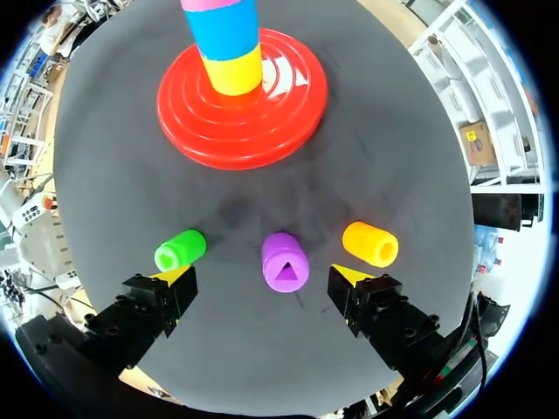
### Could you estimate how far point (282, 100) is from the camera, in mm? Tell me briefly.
Along the camera's viewing axis, point (282, 100) is 139 mm out.

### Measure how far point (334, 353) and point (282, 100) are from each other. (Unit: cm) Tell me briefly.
The vector from point (334, 353) to point (282, 100) has a length of 28.4 cm.

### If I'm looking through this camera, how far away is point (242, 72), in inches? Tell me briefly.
Relative to the camera, point (242, 72) sits at a depth of 4.4 in.

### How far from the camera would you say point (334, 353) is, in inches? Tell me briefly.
The z-distance from the camera to point (334, 353) is 6.5 in.

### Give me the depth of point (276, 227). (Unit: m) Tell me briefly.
Point (276, 227) is at a depth of 0.164 m.

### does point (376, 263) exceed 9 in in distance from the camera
No.

